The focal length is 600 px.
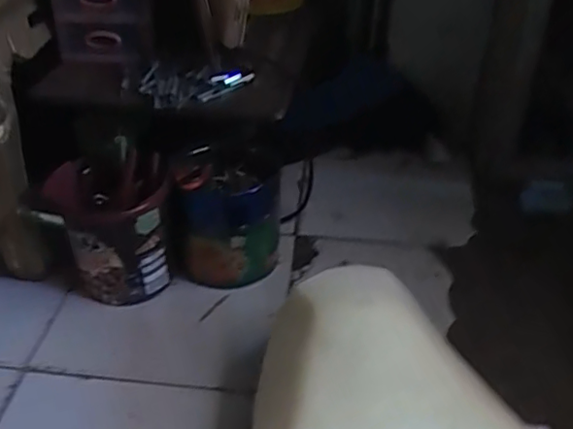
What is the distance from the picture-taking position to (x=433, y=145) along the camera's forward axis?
1099mm

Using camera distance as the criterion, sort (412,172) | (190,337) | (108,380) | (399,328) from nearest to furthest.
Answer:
(399,328), (108,380), (190,337), (412,172)

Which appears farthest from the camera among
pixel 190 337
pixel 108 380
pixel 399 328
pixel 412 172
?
pixel 412 172

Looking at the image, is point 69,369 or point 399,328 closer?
point 399,328

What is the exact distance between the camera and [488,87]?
106.3 cm

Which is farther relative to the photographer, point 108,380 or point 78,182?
point 78,182

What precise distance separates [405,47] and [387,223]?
15.47 inches

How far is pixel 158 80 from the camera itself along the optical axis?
0.764 m

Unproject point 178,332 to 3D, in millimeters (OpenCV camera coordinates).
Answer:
(-139, 151, 763)

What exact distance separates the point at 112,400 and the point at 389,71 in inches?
30.67

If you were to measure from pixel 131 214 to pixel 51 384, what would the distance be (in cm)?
21.6

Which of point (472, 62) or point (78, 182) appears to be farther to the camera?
point (472, 62)

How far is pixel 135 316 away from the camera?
2.565 feet

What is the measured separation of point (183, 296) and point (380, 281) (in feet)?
0.996

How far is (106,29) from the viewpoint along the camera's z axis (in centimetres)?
79.8

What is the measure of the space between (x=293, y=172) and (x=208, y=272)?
0.322 meters

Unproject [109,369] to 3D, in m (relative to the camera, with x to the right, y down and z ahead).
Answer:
(-0.212, 0.185, 0.709)

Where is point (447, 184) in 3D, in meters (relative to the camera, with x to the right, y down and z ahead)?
(0.276, -0.051, 1.049)

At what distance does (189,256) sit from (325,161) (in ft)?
1.267

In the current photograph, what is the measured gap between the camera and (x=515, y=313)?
785mm

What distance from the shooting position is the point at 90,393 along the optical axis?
67.8cm

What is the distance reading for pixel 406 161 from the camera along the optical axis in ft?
3.590

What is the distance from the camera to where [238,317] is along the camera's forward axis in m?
0.783
